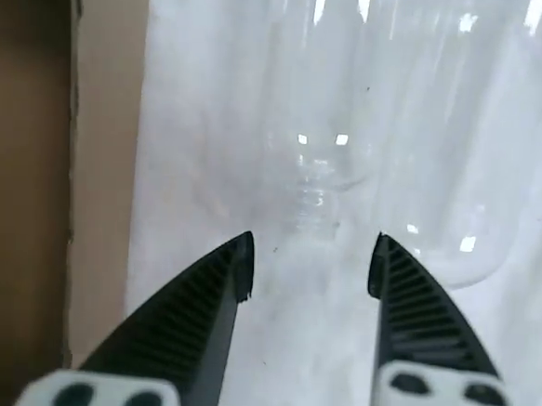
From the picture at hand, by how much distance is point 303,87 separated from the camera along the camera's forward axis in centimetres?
15.1

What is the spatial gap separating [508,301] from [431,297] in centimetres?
7.3

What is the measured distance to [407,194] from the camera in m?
0.15

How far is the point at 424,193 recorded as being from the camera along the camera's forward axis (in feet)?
0.50

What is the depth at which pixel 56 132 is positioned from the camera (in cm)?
16.0

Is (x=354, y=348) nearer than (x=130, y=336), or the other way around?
(x=130, y=336)

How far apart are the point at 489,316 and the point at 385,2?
121 mm

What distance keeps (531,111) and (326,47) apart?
0.08 metres

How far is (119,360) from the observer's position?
8.8 cm

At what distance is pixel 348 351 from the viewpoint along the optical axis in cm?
16.0

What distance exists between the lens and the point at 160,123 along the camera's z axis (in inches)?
6.16

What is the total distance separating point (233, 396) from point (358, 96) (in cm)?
12.3

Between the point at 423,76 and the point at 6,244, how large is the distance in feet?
0.55

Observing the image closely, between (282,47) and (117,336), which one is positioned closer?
(117,336)

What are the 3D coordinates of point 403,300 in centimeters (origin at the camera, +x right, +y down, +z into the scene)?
(3.2, 2.4, 10.2)

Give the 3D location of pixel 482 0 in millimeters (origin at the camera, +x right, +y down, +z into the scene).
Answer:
(74, -71, 145)

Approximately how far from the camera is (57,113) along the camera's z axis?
0.16 meters

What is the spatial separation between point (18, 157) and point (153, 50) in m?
0.07

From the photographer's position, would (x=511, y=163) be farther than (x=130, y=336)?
Yes

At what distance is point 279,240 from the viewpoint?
0.16 metres

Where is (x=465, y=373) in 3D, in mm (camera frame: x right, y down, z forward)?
(37, 33, 79)
